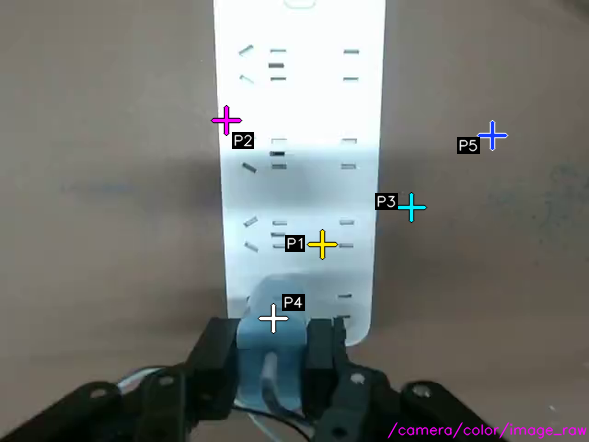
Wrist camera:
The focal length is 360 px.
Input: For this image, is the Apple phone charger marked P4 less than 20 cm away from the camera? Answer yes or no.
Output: yes
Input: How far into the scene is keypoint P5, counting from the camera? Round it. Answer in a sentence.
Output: The distance from the camera to keypoint P5 is 20 cm.
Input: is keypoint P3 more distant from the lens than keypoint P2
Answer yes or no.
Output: yes
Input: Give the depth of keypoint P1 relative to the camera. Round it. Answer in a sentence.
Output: Keypoint P1 has a depth from the camera of 19 cm.
